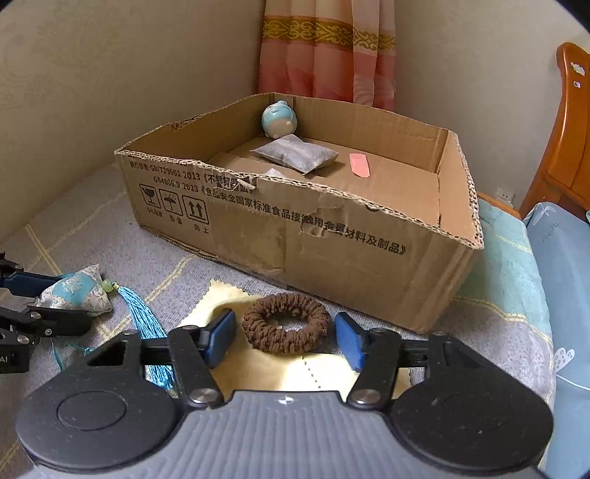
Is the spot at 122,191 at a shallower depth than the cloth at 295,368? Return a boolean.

False

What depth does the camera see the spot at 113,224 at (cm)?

About 23.2 cm

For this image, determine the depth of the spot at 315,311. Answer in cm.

About 15.5 cm

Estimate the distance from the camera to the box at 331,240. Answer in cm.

About 13.8 cm

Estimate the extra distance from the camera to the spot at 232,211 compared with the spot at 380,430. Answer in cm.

About 11.3 cm

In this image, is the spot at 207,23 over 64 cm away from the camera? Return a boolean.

False

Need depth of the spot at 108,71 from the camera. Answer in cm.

About 27.2 cm

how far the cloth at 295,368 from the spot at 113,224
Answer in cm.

About 21.8 cm

